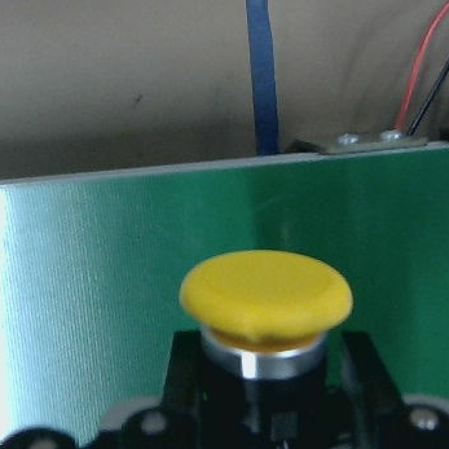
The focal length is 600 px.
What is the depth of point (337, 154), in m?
0.196
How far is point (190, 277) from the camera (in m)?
0.157
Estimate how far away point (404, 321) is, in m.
0.200
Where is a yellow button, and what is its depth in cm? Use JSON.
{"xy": [265, 300], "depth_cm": 14.3}
